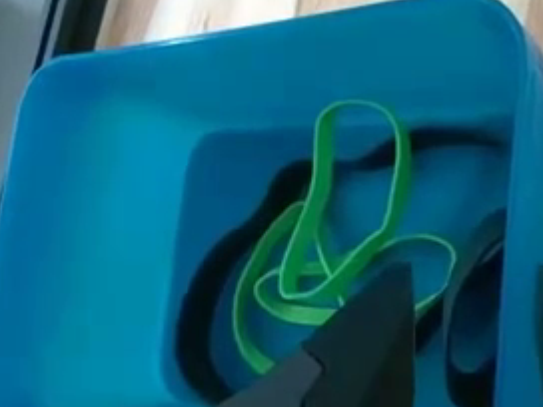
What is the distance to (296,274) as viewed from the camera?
0.22m

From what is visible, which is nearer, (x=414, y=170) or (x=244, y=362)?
(x=414, y=170)

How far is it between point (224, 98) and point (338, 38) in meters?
0.08

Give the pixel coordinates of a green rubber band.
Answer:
(322, 242)

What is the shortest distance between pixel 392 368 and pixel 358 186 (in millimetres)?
149

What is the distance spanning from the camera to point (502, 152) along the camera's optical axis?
0.19 m

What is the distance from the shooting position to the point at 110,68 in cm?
22.7

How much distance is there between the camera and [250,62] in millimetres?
195

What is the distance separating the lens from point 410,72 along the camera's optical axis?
0.573 feet

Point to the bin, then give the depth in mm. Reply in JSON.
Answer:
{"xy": [274, 54], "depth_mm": 186}

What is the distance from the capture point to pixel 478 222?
0.615ft

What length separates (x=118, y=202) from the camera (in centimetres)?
26.7

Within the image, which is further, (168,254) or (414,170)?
(168,254)

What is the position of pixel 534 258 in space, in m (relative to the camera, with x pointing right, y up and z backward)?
(0.055, -0.012, -0.129)

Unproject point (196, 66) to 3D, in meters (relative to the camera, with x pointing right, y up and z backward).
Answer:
(-0.022, 0.043, -0.209)

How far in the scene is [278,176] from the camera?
230 mm

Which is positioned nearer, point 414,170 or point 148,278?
point 414,170

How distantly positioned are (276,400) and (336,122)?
167mm

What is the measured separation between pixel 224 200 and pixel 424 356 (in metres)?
0.10
